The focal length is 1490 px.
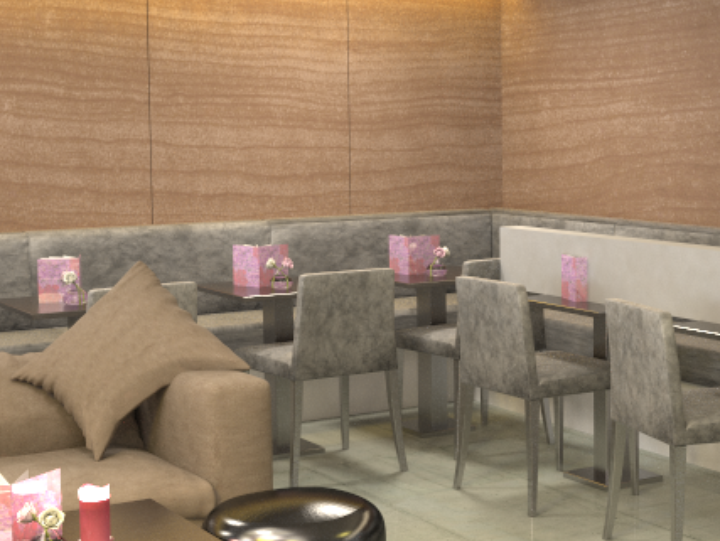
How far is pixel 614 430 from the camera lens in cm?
452

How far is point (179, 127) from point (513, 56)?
1.72 m

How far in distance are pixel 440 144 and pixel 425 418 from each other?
1.60 meters

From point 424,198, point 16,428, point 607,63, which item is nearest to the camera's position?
point 16,428

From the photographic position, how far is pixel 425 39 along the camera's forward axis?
7165mm

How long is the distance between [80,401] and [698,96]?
3.10 meters

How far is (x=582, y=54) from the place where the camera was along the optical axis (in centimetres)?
678

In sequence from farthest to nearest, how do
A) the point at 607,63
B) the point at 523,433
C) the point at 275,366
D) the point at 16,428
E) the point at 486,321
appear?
1. the point at 607,63
2. the point at 523,433
3. the point at 275,366
4. the point at 486,321
5. the point at 16,428

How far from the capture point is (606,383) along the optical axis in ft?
16.4

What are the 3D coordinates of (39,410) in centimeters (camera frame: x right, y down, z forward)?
(-86, 38, 419)

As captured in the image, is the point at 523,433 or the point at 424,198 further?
the point at 424,198

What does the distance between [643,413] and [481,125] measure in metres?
3.25

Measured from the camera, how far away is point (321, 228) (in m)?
6.80

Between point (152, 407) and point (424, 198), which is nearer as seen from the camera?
point (152, 407)

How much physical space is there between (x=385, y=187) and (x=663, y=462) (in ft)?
7.16

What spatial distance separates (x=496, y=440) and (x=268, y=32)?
2.15m

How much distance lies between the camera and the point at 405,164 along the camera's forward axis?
717 cm

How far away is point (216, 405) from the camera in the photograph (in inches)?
155

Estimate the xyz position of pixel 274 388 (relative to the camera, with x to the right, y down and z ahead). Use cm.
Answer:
(-33, 46, 589)

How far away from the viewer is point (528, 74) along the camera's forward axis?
282 inches

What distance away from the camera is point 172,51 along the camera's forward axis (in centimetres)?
658

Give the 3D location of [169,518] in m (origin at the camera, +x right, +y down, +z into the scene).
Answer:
(-0.43, 0.56, 3.47)

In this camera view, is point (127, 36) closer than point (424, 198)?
Yes
